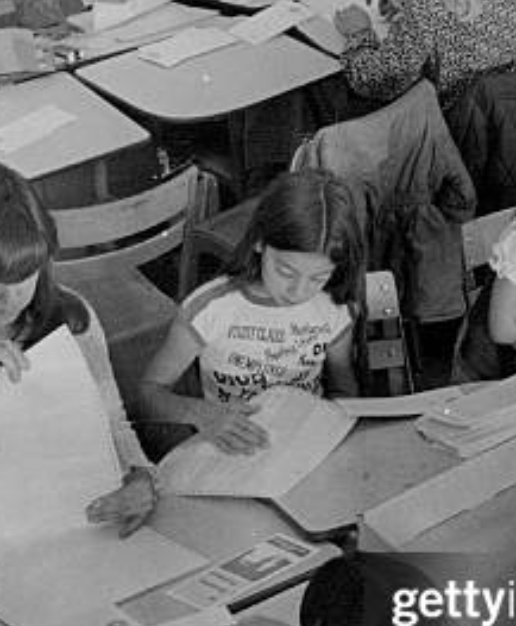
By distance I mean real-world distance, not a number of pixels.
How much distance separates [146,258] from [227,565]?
95 centimetres

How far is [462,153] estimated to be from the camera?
3583mm

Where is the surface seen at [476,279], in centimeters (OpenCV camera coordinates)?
(41, -6, 344)

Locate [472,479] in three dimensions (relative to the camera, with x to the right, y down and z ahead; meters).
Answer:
(0.29, 0.22, 2.44)

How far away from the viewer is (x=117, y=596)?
7.61ft

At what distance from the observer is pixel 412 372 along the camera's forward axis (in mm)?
3536

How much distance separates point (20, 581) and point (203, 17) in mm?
2199

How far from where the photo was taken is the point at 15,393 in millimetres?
2484

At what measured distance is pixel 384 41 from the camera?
3764mm

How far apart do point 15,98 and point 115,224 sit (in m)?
0.73

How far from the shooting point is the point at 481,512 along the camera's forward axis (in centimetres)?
242

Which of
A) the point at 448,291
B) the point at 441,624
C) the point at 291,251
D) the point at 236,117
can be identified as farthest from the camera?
the point at 236,117

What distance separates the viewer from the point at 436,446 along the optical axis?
2.60 meters

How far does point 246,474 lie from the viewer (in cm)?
254

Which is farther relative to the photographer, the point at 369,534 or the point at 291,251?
the point at 291,251

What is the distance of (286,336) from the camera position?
9.70 ft

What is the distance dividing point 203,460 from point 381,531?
1.08 ft

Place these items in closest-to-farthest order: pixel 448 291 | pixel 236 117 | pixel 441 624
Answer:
pixel 441 624
pixel 448 291
pixel 236 117

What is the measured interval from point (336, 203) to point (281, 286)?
180mm

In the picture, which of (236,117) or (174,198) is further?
(236,117)

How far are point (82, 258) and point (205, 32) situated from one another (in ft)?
3.27

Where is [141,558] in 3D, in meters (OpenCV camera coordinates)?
(-0.15, 0.32, 2.39)

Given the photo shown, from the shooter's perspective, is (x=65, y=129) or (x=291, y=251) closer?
(x=291, y=251)
